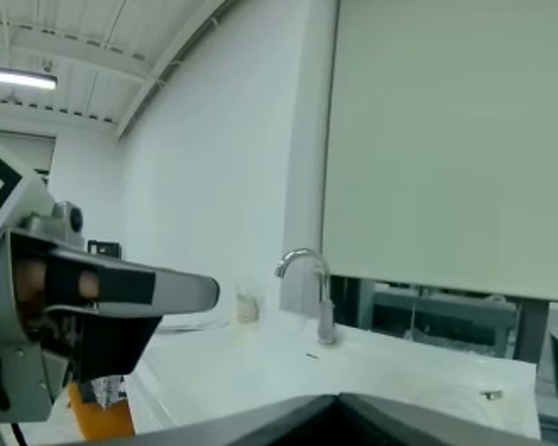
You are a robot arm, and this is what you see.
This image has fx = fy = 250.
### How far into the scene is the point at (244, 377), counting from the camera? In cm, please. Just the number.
61.5

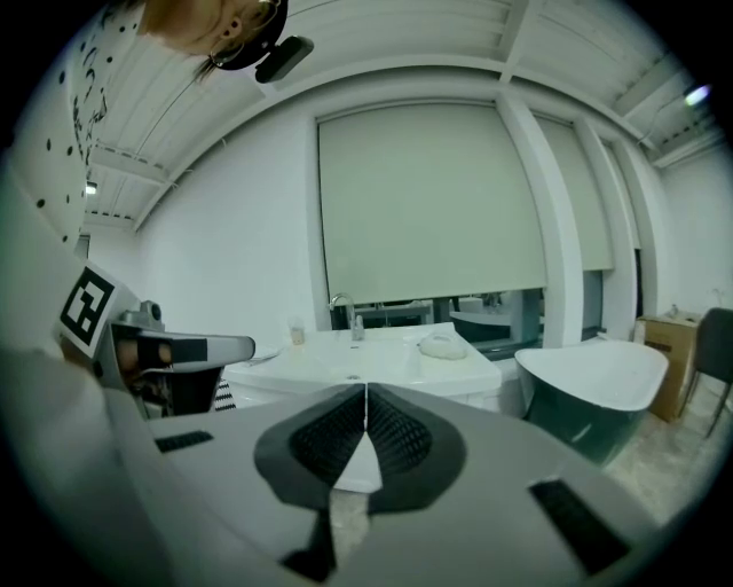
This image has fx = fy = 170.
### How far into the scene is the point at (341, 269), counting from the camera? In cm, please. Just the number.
112.6

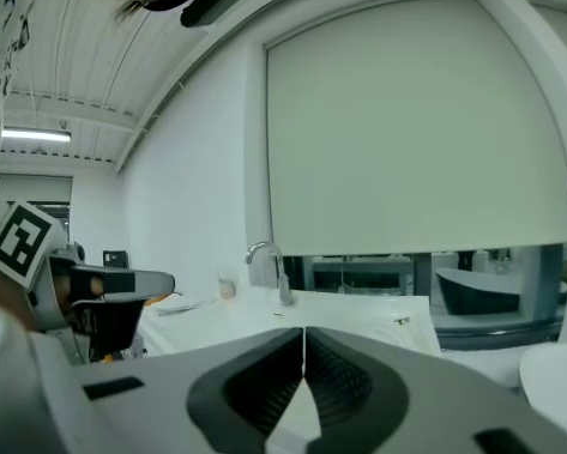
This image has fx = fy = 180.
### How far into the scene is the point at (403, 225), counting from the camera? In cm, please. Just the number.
63.8

